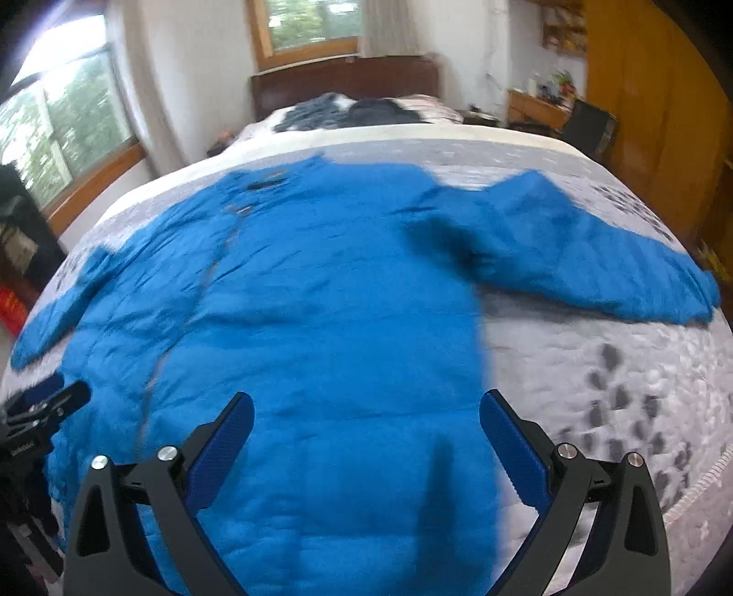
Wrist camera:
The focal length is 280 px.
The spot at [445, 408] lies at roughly 14cm from the camera.
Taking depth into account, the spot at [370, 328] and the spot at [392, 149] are 39cm apart.
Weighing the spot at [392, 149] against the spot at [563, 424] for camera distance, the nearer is the spot at [563, 424].
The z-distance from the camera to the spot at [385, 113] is 65cm.
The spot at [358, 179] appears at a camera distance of 32cm.
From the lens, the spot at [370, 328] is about 18cm away.
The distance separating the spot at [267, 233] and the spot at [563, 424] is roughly 31cm.
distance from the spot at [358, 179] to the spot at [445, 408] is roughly 29cm
